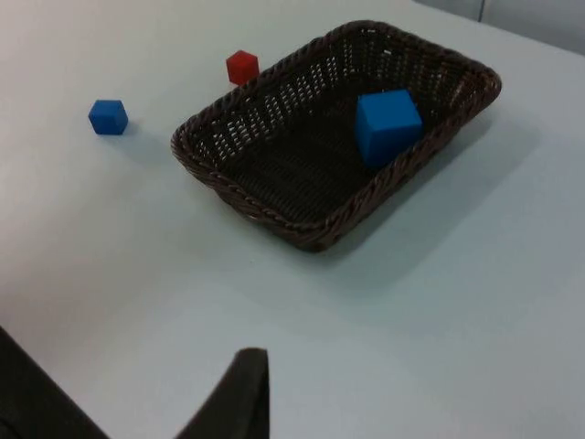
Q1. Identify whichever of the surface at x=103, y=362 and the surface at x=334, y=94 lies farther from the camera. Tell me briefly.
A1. The surface at x=334, y=94 lies farther out.

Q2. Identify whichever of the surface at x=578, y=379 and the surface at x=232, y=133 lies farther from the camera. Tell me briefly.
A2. The surface at x=232, y=133 lies farther out.

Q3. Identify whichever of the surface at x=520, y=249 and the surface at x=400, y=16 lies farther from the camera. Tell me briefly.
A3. The surface at x=400, y=16 lies farther out.

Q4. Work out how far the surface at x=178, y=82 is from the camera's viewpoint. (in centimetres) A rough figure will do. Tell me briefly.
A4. It's about 69 centimetres away.

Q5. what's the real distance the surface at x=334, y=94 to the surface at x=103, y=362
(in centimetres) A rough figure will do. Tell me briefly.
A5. Straight line: 38 centimetres.

